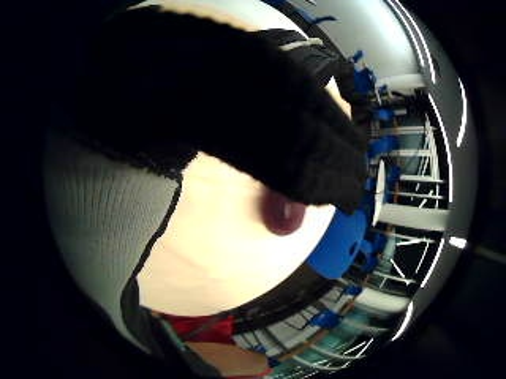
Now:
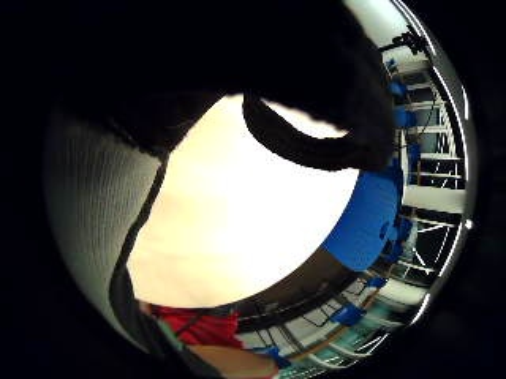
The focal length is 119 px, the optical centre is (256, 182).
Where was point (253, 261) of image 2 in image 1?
[262, 276]
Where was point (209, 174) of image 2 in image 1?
[249, 238]
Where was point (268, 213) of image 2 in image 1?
[273, 252]
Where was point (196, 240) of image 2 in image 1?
[236, 270]
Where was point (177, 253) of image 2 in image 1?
[223, 279]
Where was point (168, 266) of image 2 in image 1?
[213, 287]
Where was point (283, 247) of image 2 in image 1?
[279, 267]
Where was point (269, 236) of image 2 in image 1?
[272, 262]
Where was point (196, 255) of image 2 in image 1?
[233, 278]
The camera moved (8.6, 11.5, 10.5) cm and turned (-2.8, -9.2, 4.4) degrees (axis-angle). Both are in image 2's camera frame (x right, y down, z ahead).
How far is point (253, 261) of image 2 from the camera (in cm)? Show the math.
In image 1: (262, 276)
Lens distortion: too large to triangulate
Depth ~ 17.7 cm
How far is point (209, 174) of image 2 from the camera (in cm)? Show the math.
In image 1: (249, 238)
Lens distortion: small
Without the rotation = (249, 238) rotated by (2.8, 9.2, -4.4) degrees = (272, 231)
Shift in x = 272 - 209 = 63 px
Pixels from centre = 272 - 256 = 16 px
Depth = (focal length * move right - pixels from centre * move ahead) / shift = (119 * 8.6 - 16 * 10.5) / 63 = (1023.4 - 168) / 63 = 855.4 / 63 = 13.6 cm
